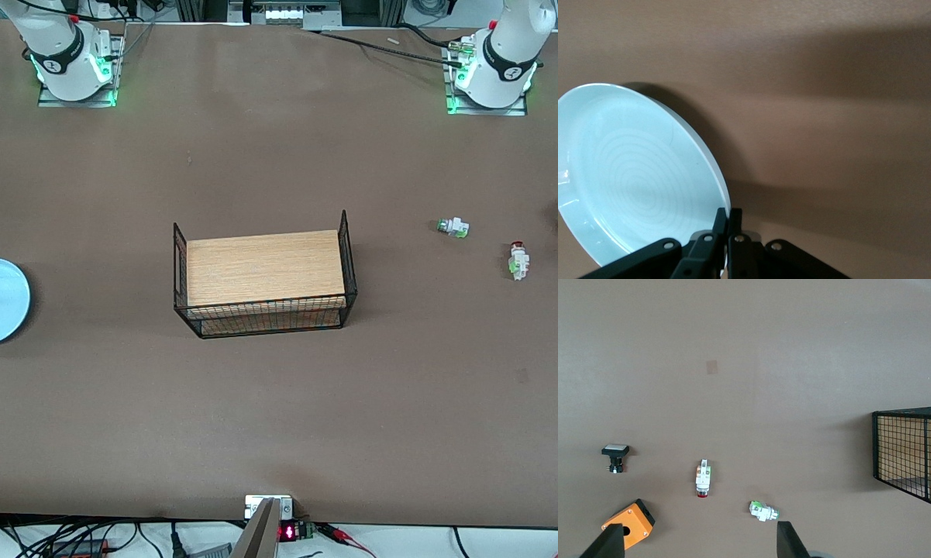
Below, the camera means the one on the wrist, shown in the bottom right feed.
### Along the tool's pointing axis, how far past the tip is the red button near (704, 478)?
394mm ahead.

